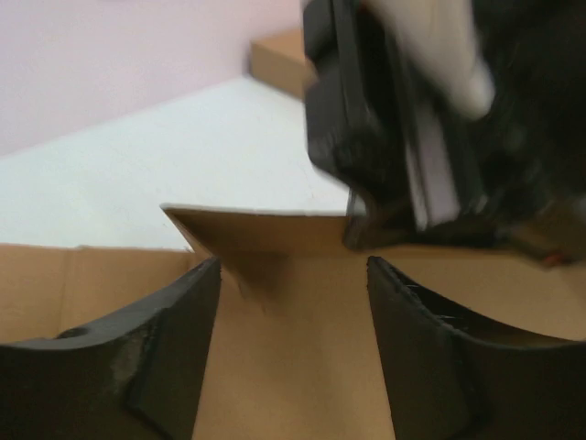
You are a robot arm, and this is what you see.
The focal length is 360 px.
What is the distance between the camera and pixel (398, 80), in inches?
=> Depth: 2.7 inches.
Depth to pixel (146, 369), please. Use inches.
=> Roughly 3.1 inches from the viewpoint.
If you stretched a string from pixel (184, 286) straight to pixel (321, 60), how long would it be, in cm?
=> Around 7.5 centimetres.
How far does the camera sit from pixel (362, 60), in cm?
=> Pixel (362, 60) sits about 6.7 centimetres away.
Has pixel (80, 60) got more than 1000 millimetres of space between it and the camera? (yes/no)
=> No.
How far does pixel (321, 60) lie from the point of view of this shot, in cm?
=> Roughly 7.8 centimetres.
